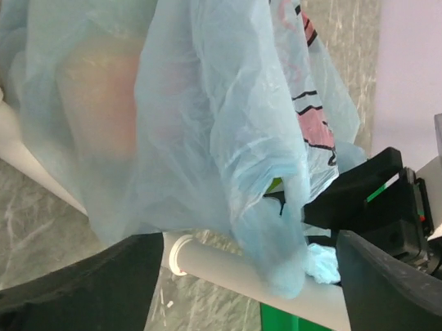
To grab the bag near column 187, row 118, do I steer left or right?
left

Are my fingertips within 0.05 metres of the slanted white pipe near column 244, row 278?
no

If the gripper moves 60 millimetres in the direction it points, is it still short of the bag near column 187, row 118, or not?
no

